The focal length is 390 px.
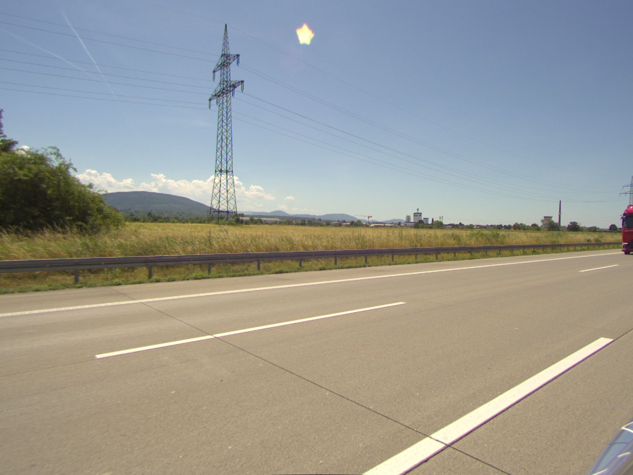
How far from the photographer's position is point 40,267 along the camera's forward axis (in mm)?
10520

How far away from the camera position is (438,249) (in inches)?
885

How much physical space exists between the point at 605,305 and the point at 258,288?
25.9 ft

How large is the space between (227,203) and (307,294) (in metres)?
67.3

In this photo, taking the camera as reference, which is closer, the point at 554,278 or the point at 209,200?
the point at 554,278

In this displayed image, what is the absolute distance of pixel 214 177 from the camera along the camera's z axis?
71955 mm

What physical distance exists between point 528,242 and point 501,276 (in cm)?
2691

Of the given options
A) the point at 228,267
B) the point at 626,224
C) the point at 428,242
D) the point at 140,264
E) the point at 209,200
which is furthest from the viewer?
the point at 209,200

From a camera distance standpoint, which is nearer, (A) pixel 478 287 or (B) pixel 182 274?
(A) pixel 478 287

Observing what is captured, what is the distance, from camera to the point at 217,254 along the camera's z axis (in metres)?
13.7

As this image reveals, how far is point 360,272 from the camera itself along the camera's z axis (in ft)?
48.6

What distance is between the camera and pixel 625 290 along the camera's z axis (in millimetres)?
10161

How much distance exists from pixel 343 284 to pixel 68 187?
1427cm

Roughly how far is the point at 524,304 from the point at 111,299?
8.88 metres

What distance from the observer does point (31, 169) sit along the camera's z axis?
16.7m

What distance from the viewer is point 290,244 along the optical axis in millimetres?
19542

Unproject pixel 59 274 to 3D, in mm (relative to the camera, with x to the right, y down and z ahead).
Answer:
(-8276, 1139, 12710)

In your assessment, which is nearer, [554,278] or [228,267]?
[554,278]

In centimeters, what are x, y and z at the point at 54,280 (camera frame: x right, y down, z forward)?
(-809, 127, 1221)

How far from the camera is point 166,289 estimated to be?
399 inches

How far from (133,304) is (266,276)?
5.62m

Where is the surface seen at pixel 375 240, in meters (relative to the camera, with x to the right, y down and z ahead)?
(3.54, 0.19, 23.36)

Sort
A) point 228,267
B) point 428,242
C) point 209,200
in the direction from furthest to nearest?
point 209,200, point 428,242, point 228,267
